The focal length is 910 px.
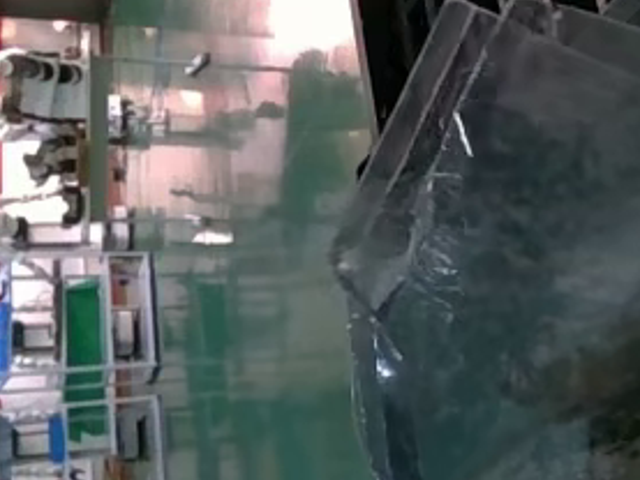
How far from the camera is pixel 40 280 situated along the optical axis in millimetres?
6424

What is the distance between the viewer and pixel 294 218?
149.13 inches

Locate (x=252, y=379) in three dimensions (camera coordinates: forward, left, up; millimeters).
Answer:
(4308, 310, -655)

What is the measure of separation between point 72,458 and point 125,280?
48.82 inches

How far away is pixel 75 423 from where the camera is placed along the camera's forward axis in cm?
616.4

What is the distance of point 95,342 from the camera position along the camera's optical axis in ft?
20.153

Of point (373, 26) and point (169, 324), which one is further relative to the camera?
point (169, 324)

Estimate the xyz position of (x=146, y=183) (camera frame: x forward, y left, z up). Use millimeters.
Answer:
(6686, 1251, 413)

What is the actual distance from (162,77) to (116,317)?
1.660m

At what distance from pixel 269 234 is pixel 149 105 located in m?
2.771

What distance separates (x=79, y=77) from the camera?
4.537 meters

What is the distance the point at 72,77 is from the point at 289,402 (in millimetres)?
1980

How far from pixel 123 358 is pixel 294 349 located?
273.0 cm

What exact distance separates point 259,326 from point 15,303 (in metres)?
2.768

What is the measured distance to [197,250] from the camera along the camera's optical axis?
536.3 centimetres

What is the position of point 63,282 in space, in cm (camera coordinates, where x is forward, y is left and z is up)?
(624.9, 172.3, -28.7)

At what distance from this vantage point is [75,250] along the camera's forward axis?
642.4 centimetres

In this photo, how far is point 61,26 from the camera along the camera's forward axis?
7285 millimetres

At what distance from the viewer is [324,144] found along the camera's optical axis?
136.60 inches
